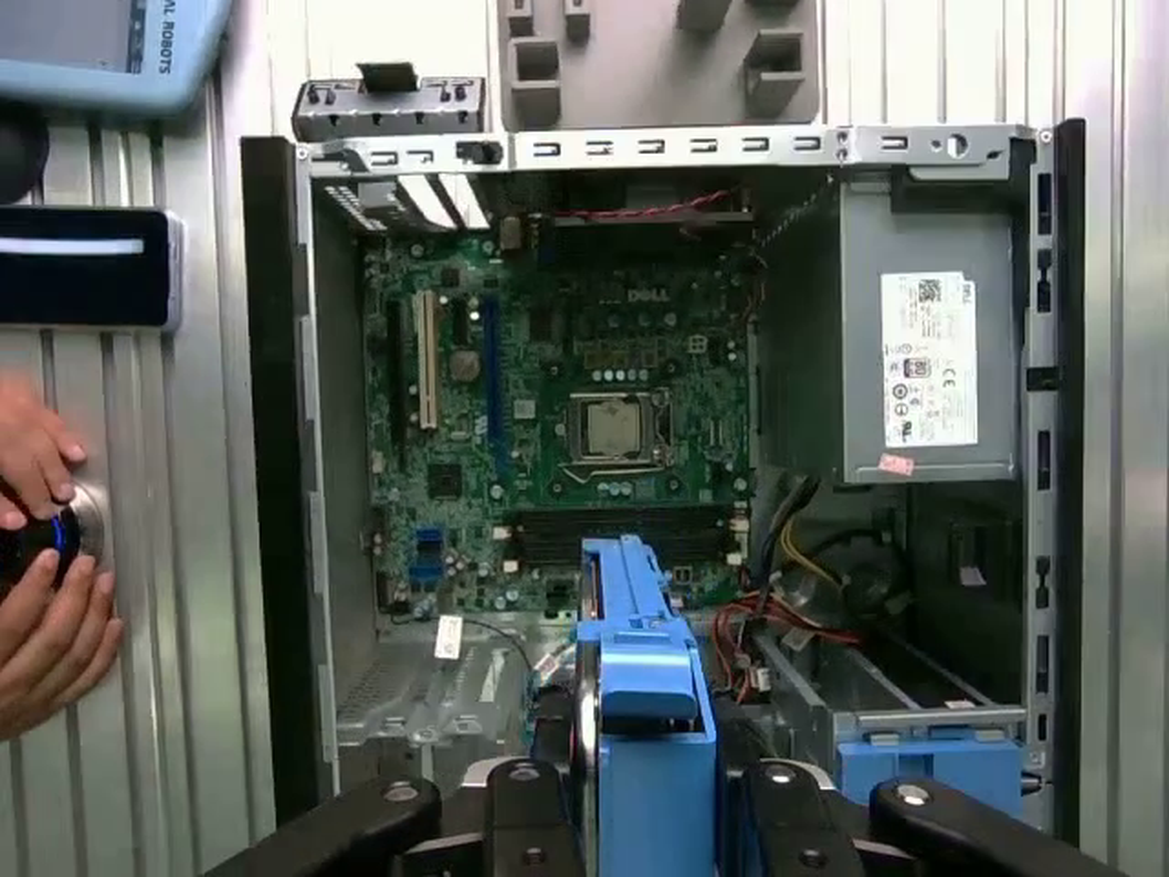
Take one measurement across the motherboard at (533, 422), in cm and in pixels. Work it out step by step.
Physical span ≈ 24.5 cm
Edges: (369, 426), (750, 419)
Apparent span = √((750 − 369)² + (426 − 419)²) = 381 px
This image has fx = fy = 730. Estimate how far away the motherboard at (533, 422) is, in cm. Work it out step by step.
Distance from the camera = focal length × physical span / apparent span = 730 × 24.5 / 381 = 46.9 cm
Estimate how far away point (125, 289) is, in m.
0.461
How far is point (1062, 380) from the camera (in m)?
0.313
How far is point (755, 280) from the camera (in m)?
0.458
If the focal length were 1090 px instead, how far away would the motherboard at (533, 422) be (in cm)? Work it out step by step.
Distance from the camera = focal length × physical span / apparent span = 1090 × 24.5 / 381 = 70.1 cm
